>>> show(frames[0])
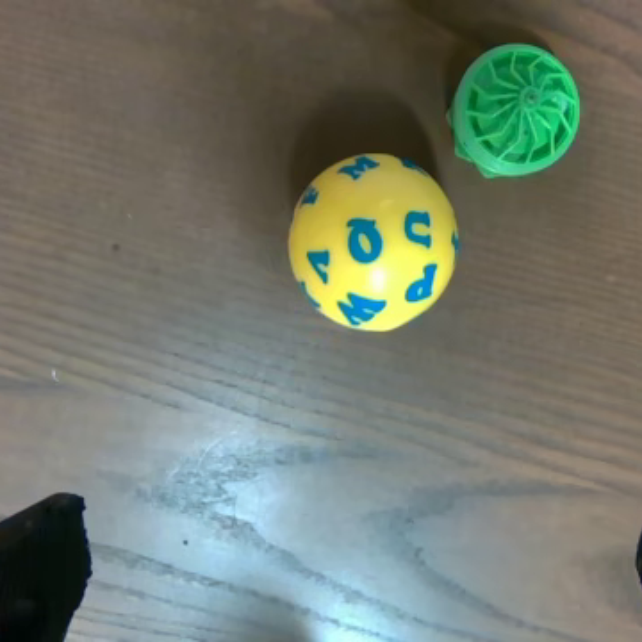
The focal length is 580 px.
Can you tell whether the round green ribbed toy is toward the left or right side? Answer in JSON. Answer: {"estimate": "right"}
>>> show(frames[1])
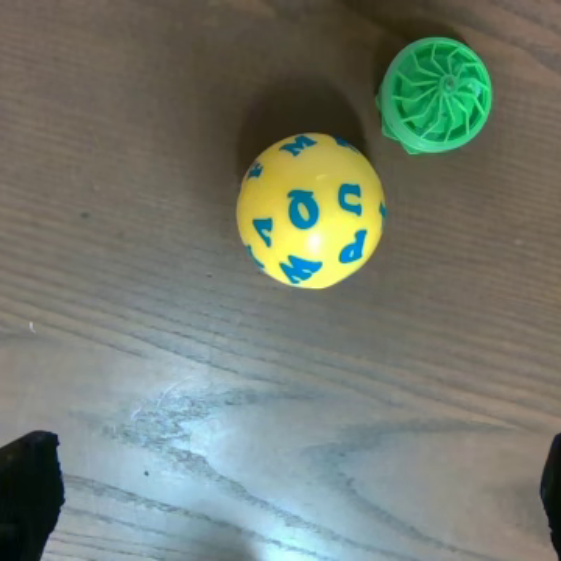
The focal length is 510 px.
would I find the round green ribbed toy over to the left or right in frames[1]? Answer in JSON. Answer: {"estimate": "right"}
